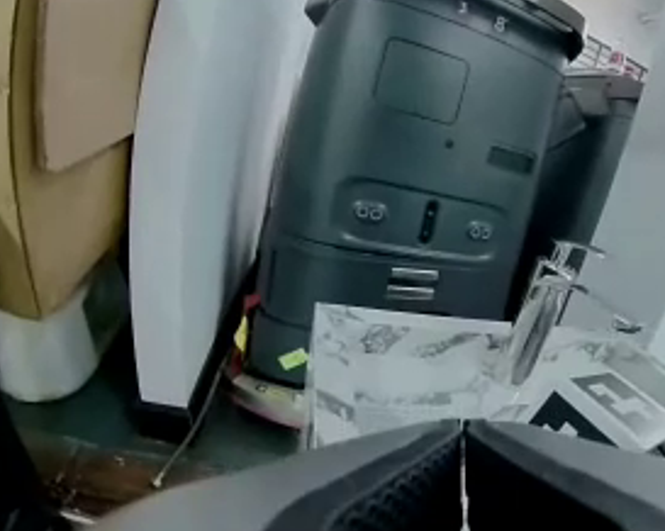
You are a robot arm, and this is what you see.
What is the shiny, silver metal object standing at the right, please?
A chrome faucet
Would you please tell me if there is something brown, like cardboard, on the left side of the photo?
Yes, there is.
distance from camera to the grey bin @ (425, 137)?
Approximately 621 millimeters.
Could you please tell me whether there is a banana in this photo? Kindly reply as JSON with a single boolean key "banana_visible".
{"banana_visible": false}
